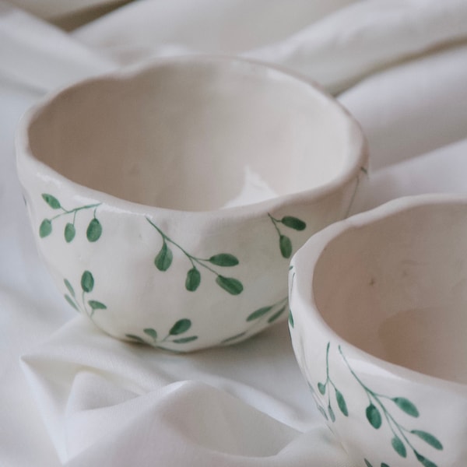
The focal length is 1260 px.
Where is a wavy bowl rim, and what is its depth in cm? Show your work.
Position in the image: (242, 210)
Edges: (15, 138), (366, 151)
Apparent span = sqrt((366 - 15)^2 + (151 - 138)^2) = 351 px
Real span ≈ 13.0 cm
Depth = focal length * real span / apparent span = 1260 * 13.0 / 351 = 46.7 cm
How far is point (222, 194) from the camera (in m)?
0.563
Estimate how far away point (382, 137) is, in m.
0.586
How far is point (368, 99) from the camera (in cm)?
58.3
